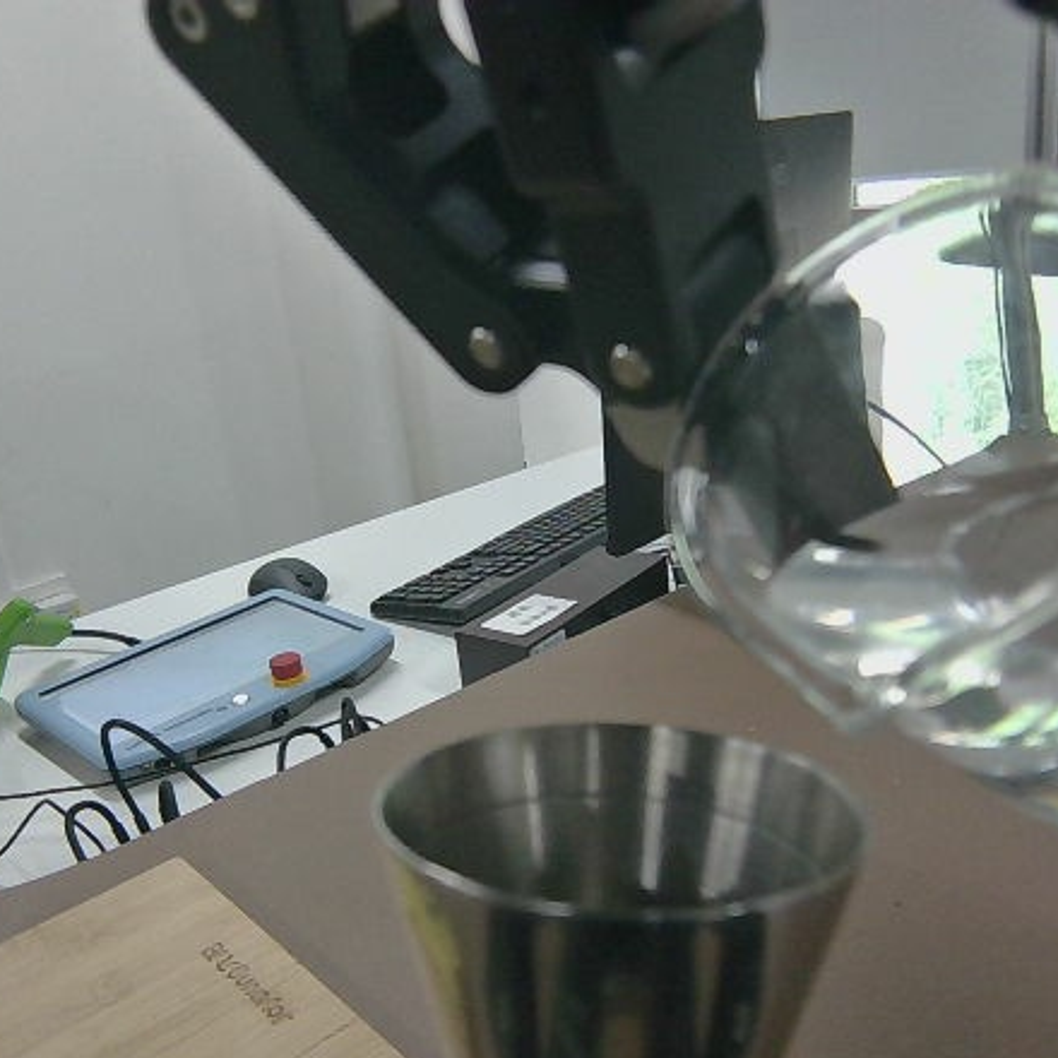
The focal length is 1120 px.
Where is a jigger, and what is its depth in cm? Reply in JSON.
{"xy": [623, 890], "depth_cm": 13.1}
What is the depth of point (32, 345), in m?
2.40
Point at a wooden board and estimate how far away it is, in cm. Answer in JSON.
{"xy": [135, 1023], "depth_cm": 47.5}
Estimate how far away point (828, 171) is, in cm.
112.4
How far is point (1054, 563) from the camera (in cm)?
11.4
